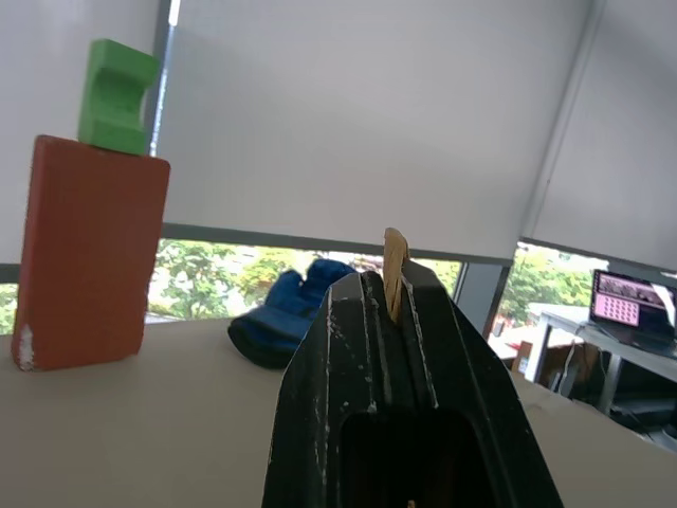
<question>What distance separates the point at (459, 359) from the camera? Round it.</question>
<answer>Approximately 6cm.</answer>
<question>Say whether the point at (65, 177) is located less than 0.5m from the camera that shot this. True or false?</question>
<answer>true</answer>
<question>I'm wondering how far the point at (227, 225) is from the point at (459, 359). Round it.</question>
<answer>Roughly 81cm.</answer>
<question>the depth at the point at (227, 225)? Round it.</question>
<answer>The camera is 83cm from the point at (227, 225).</answer>
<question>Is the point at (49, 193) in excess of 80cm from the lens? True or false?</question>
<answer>false</answer>
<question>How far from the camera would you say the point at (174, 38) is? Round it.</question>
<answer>The point at (174, 38) sits about 67cm away.</answer>
